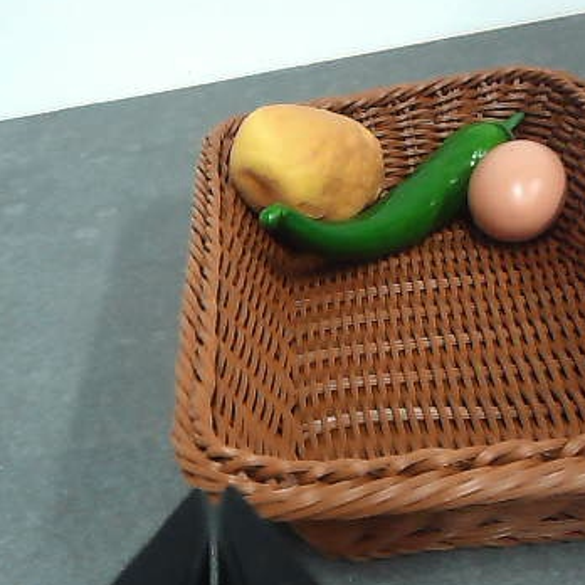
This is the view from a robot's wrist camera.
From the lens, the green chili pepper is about 37.1 centimeters away.
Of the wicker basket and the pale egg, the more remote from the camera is the pale egg.
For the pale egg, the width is 4.2 centimeters.
